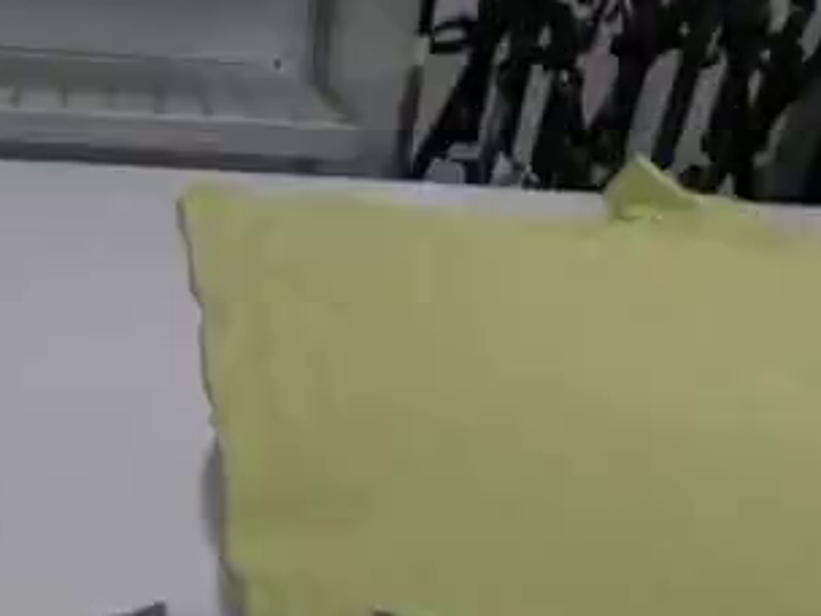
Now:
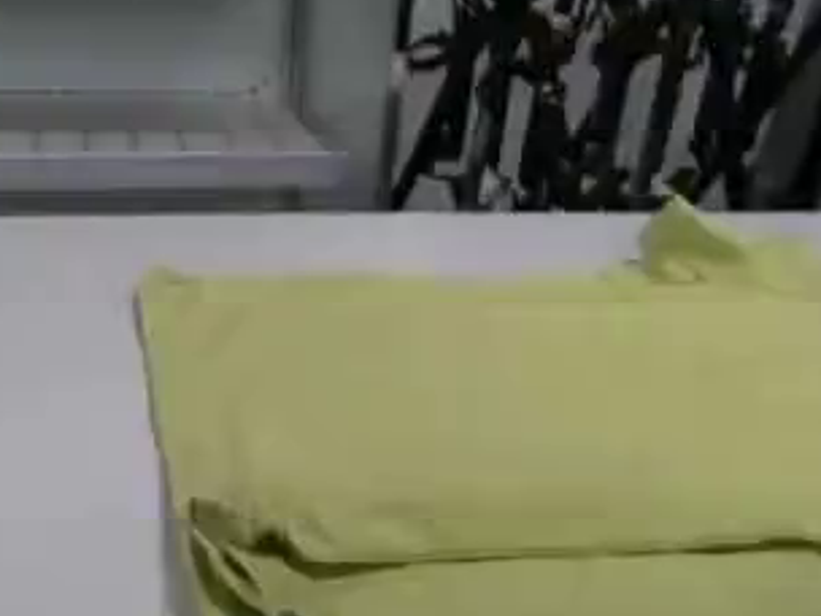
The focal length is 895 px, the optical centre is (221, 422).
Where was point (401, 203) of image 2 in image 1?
[414, 178]
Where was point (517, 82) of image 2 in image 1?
[536, 70]
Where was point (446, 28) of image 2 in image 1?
[470, 12]
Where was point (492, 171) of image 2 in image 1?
[506, 156]
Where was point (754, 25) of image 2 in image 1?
[774, 27]
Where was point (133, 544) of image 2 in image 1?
[154, 442]
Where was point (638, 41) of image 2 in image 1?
[658, 36]
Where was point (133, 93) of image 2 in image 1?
[159, 58]
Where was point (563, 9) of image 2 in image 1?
out of view
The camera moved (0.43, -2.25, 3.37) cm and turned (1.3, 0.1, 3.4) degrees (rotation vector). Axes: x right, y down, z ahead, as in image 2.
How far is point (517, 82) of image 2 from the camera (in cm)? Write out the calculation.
Match in image 1: (536, 70)
Lens distortion: small
Corrected for the turn = (536, 70) rotated by (-1.3, -0.1, -3.4) degrees = (511, 76)
Parallax in x = 511 - 517 = -6 px, too small to triangulate
Estimated depth: about 110.9 cm
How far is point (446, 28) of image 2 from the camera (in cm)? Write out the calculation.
Match in image 1: (470, 12)
Lens distortion: small
Corrected for the turn = (470, 12) rotated by (-1.3, -0.1, -3.4) degrees = (442, 23)
Parallax in y = 23 - 28 = -5 px, too small to triangulate
Estimated depth: about 126.8 cm
